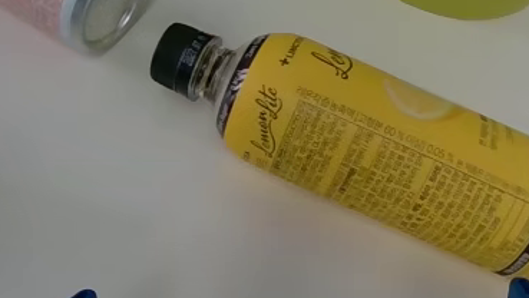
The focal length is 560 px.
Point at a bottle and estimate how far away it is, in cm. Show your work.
Location: (341, 128)
Endpoints: (350, 208), (405, 82)
Size in the image = sqrt((405 - 350)**2 + (208 - 82)**2) = 137 px
True size ~ 5.9 cm
Distance = focal length * true size / size in the image = 560 * 5.9 / 137 = 24.1 cm
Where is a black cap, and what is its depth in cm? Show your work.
Location: (177, 58)
Endpoints: (167, 87), (191, 27)
Size in the image = sqrt((191 - 167)**2 + (87 - 27)**2) = 65 px
True size ~ 2.9 cm
Distance = focal length * true size / size in the image = 560 * 2.9 / 65 = 25.0 cm
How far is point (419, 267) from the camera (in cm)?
27.0
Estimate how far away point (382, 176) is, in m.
0.229
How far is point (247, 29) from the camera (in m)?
0.316
